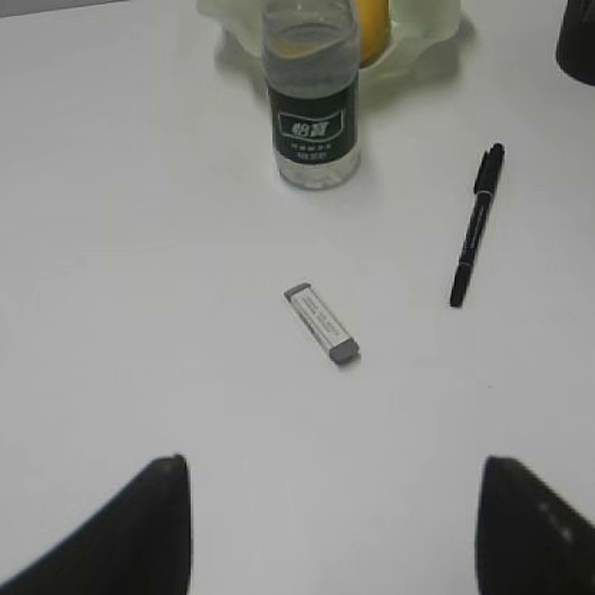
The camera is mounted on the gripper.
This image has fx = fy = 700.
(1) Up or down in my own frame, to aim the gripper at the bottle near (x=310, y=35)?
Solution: You'd move up.
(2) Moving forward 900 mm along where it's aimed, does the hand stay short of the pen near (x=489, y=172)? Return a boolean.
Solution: False
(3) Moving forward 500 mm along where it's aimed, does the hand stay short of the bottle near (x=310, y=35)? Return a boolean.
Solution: False
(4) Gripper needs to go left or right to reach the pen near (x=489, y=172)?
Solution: Looks like right.
